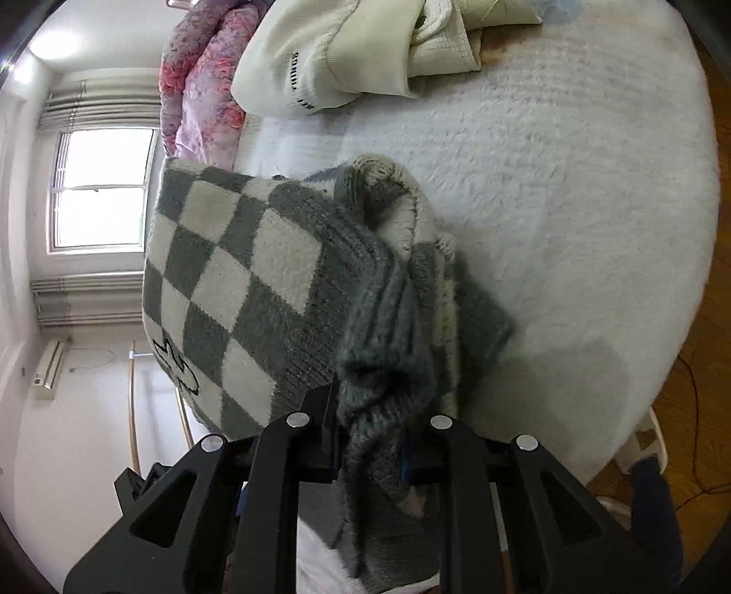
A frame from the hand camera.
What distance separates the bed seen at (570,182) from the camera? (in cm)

10.1 cm

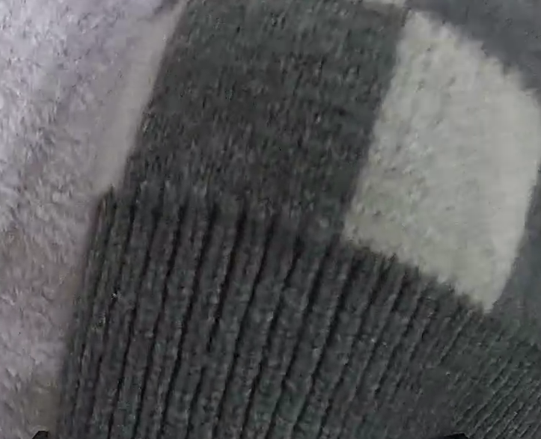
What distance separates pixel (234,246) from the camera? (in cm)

7.1 cm

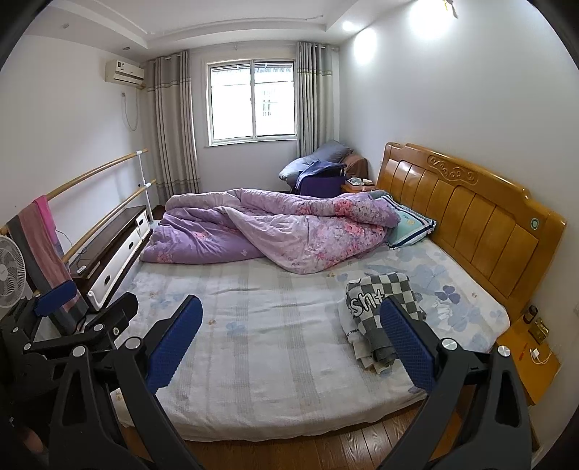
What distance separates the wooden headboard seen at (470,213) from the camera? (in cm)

98.1 cm

